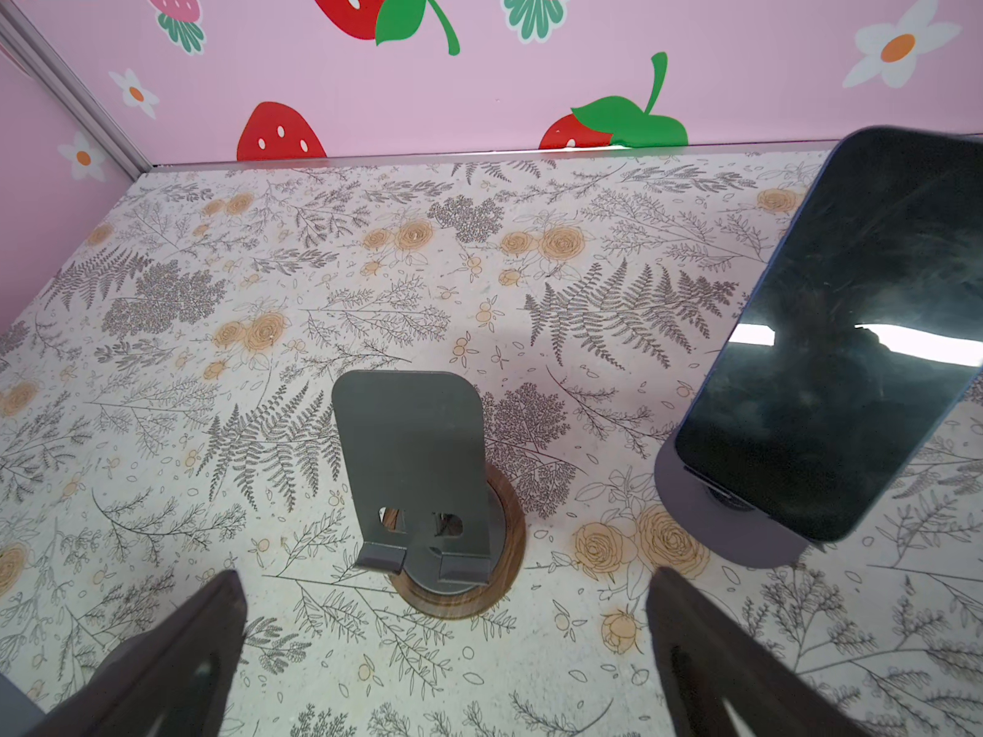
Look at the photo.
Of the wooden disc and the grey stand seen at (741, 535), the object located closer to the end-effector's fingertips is the wooden disc.
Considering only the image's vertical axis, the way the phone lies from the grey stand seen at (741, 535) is up.
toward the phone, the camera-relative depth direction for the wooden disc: closer
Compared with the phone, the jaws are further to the left in the image.
